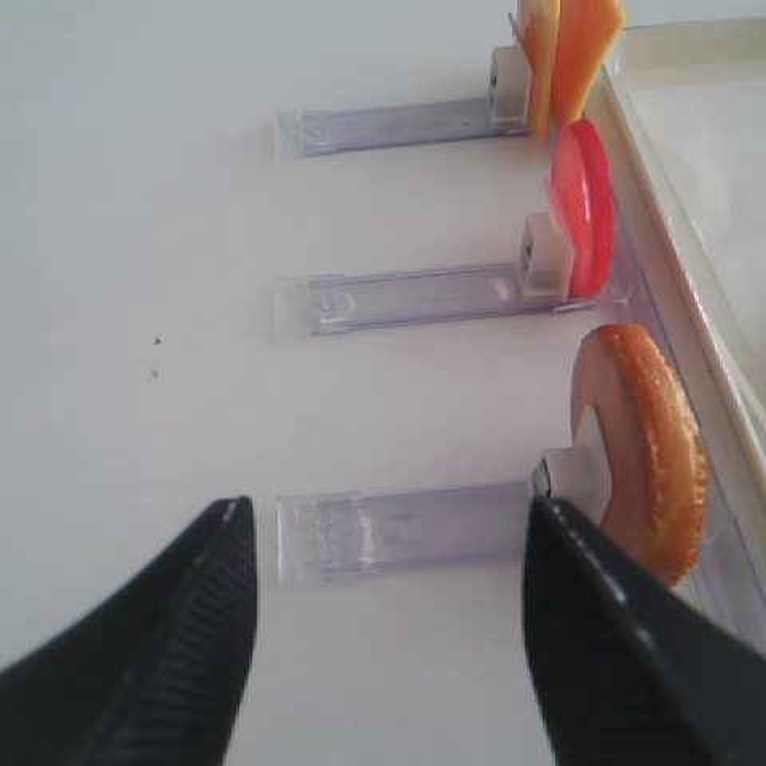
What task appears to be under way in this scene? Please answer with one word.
Picking
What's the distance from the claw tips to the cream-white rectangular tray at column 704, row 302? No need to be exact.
12 inches
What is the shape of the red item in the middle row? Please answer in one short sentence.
It is a thin, rounded disc.
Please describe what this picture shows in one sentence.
A gripper is positioned above a white surface on which three clear plastic rails hold what appear to be toy food pieces, including a brown bun-like piece, a red piece and orange-yellow pieces, beside a pale tray.
